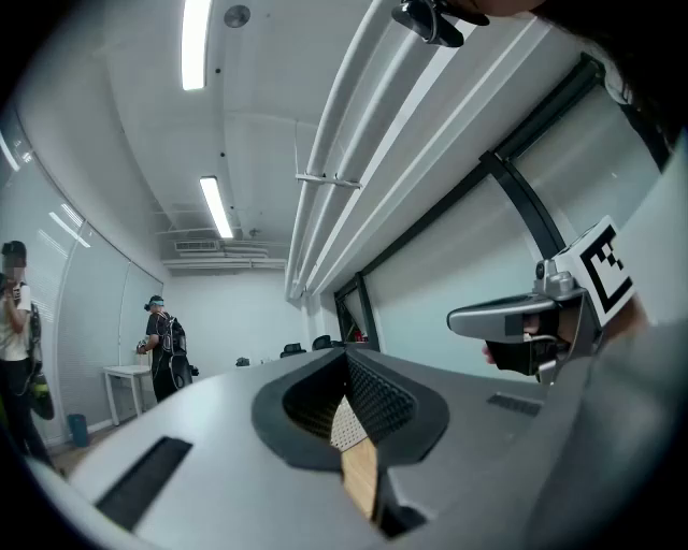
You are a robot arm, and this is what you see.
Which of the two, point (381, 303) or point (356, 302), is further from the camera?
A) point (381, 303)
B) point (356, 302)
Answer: B) point (356, 302)
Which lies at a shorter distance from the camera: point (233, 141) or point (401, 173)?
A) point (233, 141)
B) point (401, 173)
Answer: B) point (401, 173)
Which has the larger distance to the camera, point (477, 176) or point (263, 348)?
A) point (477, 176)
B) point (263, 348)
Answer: B) point (263, 348)
